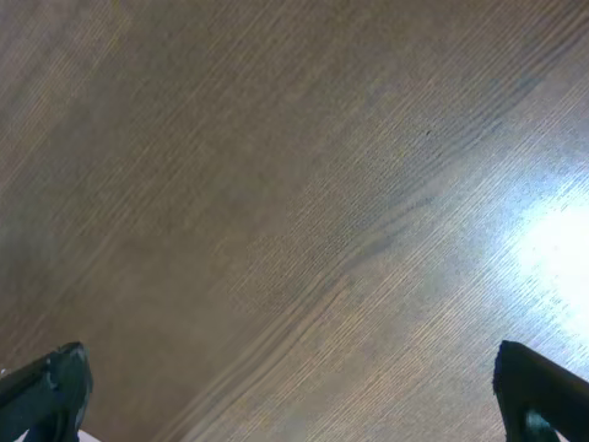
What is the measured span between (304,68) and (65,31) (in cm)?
19.9

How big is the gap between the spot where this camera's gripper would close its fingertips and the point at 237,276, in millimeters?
245

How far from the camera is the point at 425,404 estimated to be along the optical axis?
0.343 meters

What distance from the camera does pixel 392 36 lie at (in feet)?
1.025

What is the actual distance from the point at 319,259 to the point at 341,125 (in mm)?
110

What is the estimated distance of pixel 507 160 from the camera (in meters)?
0.320

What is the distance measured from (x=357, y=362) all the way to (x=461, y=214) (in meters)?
0.151

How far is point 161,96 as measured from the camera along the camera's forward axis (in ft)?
1.053

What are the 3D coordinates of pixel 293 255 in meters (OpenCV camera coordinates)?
(-0.001, 0.029, 0.332)

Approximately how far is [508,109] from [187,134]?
25.7 centimetres

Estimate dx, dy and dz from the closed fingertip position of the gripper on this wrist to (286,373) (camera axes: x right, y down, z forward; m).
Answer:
(-0.004, 0.097, 0.248)

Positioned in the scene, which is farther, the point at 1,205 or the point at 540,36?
the point at 1,205

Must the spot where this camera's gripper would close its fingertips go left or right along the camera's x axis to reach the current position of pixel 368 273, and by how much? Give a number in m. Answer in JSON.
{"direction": "right", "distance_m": 0.064}

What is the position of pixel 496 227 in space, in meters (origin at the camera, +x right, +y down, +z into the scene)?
(0.163, 0.005, 0.326)

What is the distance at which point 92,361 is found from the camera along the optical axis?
34.6 cm

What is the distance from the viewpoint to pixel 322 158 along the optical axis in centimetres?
32.3

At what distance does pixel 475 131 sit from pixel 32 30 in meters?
0.369

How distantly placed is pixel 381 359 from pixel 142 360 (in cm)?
20.6

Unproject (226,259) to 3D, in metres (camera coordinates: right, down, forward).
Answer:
(-0.057, 0.032, 0.334)

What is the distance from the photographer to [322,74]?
317mm

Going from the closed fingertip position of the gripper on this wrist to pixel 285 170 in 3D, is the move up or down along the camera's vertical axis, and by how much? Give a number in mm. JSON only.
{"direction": "up", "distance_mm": 76}

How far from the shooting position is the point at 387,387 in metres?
0.342

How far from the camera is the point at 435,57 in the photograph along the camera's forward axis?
31.3 cm
